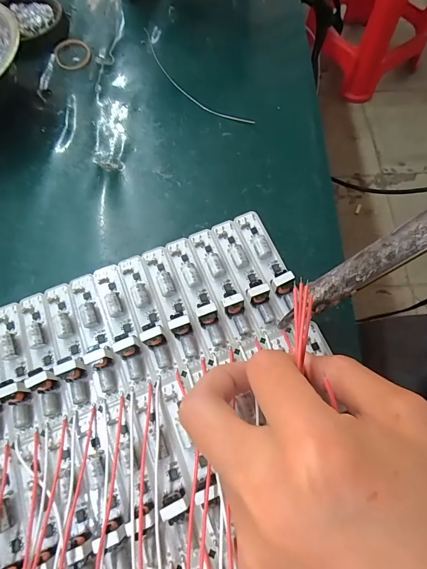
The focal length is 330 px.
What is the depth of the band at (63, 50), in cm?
26.6
